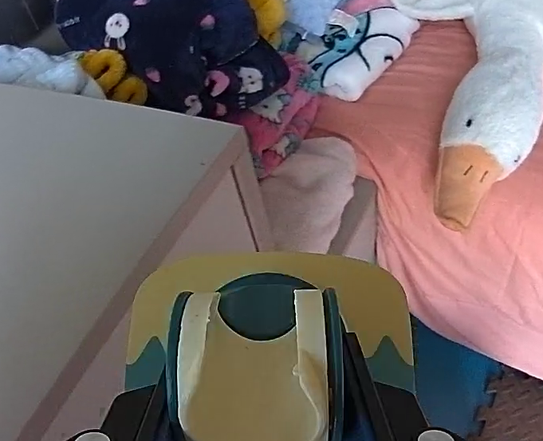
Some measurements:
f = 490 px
Determine the distance from point (95,362) to the white goose plush at (505,45).
Answer:
28.0 inches
Determine the distance from point (261,180) to point (21,261).
Answer:
15.8 inches
Determine the distance from point (513,8) to point (6,139).
Answer:
30.0 inches
Determine the distance from point (492,314) to point (144,439).
Answer:
31.1 inches
